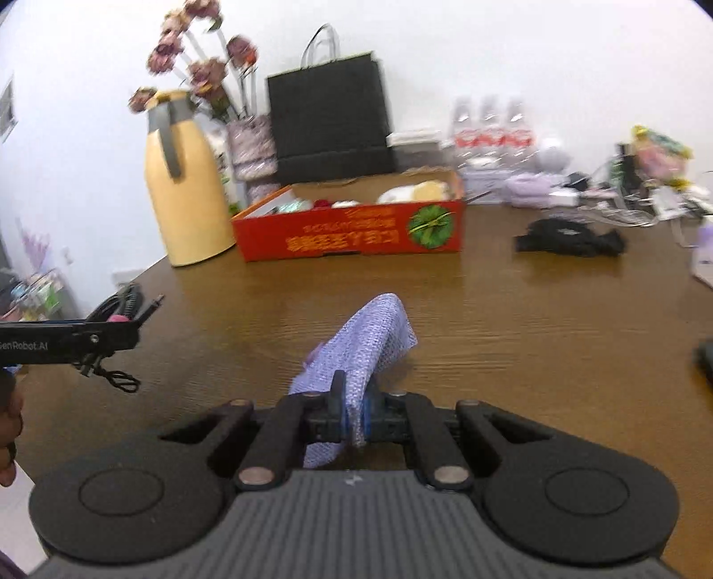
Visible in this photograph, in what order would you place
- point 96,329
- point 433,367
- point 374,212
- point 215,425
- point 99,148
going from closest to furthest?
point 215,425, point 96,329, point 433,367, point 374,212, point 99,148

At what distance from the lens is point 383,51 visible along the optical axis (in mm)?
585

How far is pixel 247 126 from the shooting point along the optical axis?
628mm

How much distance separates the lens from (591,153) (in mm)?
583

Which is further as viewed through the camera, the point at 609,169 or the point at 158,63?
the point at 609,169

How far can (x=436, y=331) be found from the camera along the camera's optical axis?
0.276 m

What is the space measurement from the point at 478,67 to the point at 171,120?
620 mm

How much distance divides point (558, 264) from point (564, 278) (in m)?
0.034

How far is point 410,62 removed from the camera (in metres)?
0.589

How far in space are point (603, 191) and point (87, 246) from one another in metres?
1.828

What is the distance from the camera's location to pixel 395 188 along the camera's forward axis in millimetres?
584

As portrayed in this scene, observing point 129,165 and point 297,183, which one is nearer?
point 297,183

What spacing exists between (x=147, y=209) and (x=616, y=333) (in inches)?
48.21

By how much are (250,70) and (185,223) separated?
0.315 metres

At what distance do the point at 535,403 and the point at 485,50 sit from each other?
0.718 metres

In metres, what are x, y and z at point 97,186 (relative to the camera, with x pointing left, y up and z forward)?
(0.996, 0.432, 0.928)

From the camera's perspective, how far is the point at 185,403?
0.239m

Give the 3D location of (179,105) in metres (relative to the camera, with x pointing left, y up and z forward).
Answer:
(0.296, 0.323, 0.427)

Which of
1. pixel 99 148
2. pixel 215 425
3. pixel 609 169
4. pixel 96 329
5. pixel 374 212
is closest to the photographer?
pixel 215 425

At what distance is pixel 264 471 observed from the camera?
0.185ft

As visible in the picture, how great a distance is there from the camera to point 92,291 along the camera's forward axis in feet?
4.030

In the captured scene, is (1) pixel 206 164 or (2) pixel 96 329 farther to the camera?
(1) pixel 206 164

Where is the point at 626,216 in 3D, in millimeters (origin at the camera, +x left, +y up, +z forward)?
(-500, 155, 454)
